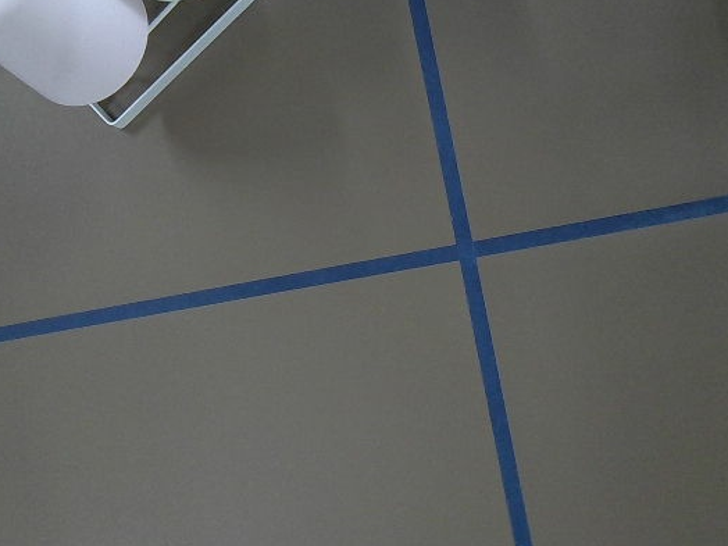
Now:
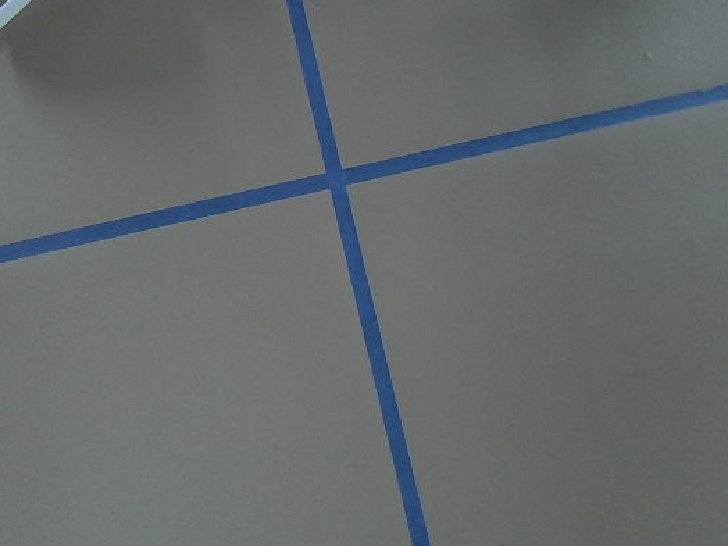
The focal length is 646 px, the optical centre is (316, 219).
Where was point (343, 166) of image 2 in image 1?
[474, 237]
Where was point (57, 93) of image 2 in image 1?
[204, 160]
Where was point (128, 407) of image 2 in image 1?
[264, 453]
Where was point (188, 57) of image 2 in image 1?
[325, 127]
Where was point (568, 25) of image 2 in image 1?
[723, 96]
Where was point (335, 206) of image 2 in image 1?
[464, 278]
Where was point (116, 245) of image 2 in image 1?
[255, 304]
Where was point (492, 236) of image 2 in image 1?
[626, 316]
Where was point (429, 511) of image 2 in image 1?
out of view
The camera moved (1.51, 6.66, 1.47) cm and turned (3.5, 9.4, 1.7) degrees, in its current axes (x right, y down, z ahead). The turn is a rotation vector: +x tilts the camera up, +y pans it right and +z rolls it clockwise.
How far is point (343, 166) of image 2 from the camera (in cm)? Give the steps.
Match in image 1: (474, 237)
Lens distortion: small
Corrected for the turn = (474, 237) rotated by (-3.5, -9.4, -1.7) degrees = (366, 273)
Parallax in y = 273 - 166 = 107 px
Pixels from centre = 273 - 219 = 54 px
Depth = (focal length * move down - pixels from centre * move ahead) / parallax = (646 * 6.66 - 54 * 1.47) / 107 = (4302.36 - 79.38) / 107 = 4222.98 / 107 = 39.5 cm
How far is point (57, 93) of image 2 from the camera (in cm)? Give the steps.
Match in image 1: (204, 160)
Lens distortion: small
Corrected for the turn = (204, 160) rotated by (-3.5, -9.4, -1.7) degrees = (90, 203)
Parallax in y = 203 - 93 = 110 px
Pixels from centre = 203 - 219 = -16 px
Depth = (focal length * move down - pixels from centre * move ahead) / parallax = (646 * 6.66 - (-16) * 1.47) / 110 = (4302.36 - (-23.52)) / 110 = 4325.88 / 110 = 39.3 cm
